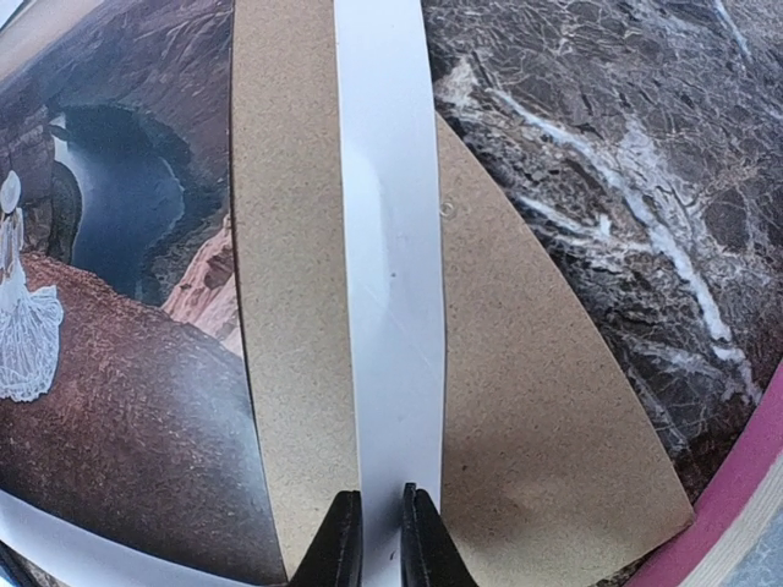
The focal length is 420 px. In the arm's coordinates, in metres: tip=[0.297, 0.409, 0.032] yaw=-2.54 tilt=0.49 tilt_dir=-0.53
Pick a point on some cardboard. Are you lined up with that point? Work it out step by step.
Cardboard: at (560, 486)
Spot straight below the gripper: (392, 486)
Offset right in the image ≈ 0.045 m
Offset up in the image ≈ 0.002 m
Image right, in the arm's axes = (cos(yaw), sin(yaw)) = (cos(-2.54), sin(-2.54)) = (-0.824, -0.566)
Image up, in the arm's axes = (-sin(yaw), cos(yaw)) = (0.566, -0.824)
Move = offset right × image right + offset up × image up = 0.045 × (-0.824, -0.566) + 0.002 × (0.566, -0.824) = (-0.036, -0.027) m
Target = tip + move = (0.297, 0.409) + (-0.036, -0.027) = (0.261, 0.382) m
Distance to move = √((-0.036)² + (-0.027)²) = 0.045 m
Lined up (within 0.02 m)? 0.045 ≥ 0.02, so no
